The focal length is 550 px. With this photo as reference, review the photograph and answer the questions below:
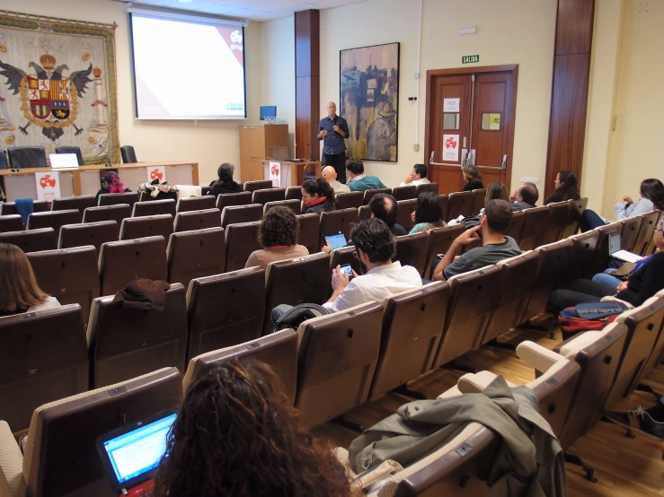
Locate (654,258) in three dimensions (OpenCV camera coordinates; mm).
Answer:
(1855, 59, 3139)

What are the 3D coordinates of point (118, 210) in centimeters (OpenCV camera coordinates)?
(-214, -38, 547)

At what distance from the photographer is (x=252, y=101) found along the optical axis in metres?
12.4

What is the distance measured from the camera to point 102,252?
370 cm

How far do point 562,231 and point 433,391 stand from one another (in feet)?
10.6

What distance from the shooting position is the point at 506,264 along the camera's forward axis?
3.21 meters

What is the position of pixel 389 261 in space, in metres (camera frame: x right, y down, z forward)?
(0.31, 0.07, 2.92)

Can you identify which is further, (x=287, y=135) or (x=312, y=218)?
(x=287, y=135)

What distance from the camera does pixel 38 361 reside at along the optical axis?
2312 millimetres

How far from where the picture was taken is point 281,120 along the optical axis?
1209 centimetres

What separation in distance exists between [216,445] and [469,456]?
676mm

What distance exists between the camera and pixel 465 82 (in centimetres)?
880

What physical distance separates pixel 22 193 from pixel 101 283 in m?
5.36

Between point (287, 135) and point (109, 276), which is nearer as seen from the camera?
point (109, 276)

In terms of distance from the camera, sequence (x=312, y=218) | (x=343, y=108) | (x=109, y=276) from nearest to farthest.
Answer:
(x=109, y=276), (x=312, y=218), (x=343, y=108)

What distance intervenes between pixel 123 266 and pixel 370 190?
352 centimetres

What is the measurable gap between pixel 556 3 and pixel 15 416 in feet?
26.2

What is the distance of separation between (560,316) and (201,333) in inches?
81.5

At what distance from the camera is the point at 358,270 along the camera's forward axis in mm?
3607

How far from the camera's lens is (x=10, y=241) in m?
4.07

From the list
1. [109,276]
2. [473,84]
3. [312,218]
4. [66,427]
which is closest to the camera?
[66,427]

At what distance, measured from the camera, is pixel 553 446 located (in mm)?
1364
